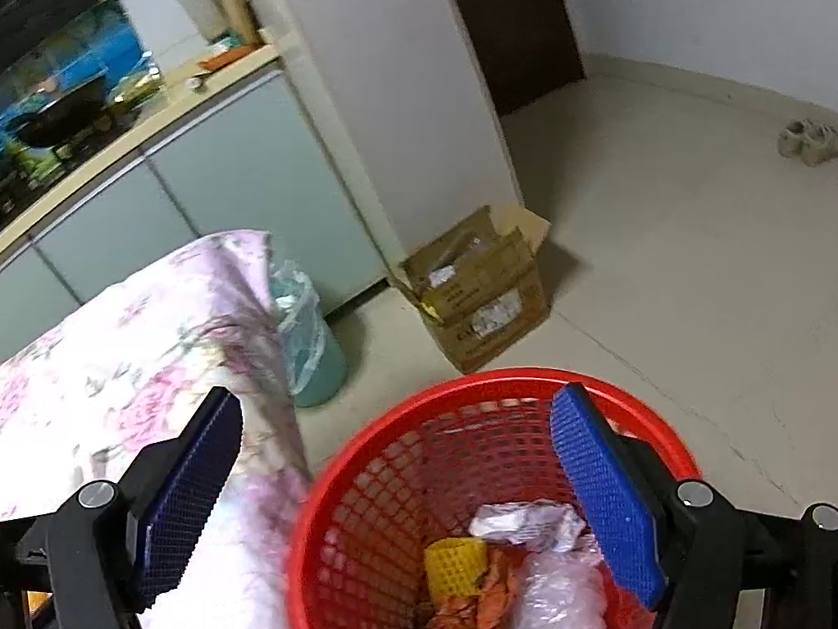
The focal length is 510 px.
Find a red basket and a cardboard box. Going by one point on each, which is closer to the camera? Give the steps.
Red basket: pixel (407, 485), depth: about 28.8 cm
Cardboard box: pixel (475, 292), depth: about 103.3 cm
Compare the depths: 28.8 < 103.3
Closer to the camera: red basket
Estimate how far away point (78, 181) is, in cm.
98.8
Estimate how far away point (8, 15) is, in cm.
103.4
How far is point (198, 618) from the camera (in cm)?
19.3
